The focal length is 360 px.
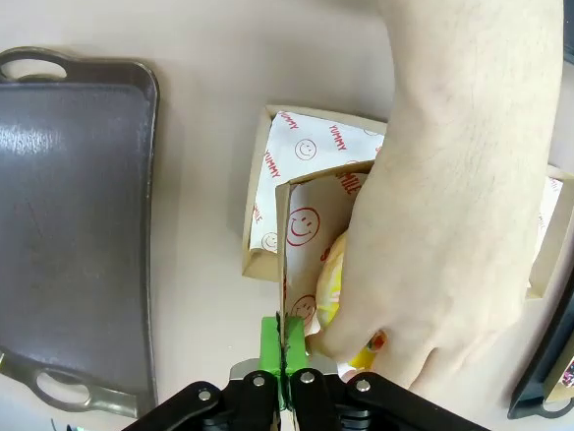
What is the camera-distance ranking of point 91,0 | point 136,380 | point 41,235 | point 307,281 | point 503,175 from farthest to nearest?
point 136,380
point 41,235
point 91,0
point 307,281
point 503,175

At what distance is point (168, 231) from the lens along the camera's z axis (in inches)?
12.45

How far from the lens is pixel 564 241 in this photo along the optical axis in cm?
34.7

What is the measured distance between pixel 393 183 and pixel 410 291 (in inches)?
1.76

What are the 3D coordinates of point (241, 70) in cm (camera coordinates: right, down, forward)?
(-3.8, -12.1, 28.0)

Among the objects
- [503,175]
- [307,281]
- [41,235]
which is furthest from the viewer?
[41,235]

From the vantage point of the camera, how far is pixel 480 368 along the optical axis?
395mm

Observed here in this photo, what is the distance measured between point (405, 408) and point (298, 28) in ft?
0.93

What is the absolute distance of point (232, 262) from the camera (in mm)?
328

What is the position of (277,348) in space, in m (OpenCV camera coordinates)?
(-0.003, 0.047, 0.119)

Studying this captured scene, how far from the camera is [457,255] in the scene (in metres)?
0.13

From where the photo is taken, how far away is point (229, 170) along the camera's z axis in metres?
0.30

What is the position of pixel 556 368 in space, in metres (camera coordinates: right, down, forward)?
(0.401, 0.224, 0.386)

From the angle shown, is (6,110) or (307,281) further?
(6,110)

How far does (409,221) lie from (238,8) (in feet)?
0.79

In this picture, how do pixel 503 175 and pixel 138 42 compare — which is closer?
pixel 503 175

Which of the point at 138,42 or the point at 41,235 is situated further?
the point at 41,235

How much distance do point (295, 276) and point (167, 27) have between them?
24.3 cm

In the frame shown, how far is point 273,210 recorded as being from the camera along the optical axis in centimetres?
31.3

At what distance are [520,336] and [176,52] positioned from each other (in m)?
0.51

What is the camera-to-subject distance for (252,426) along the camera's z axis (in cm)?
7.7

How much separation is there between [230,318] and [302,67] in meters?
0.25

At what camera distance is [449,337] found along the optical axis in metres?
0.14
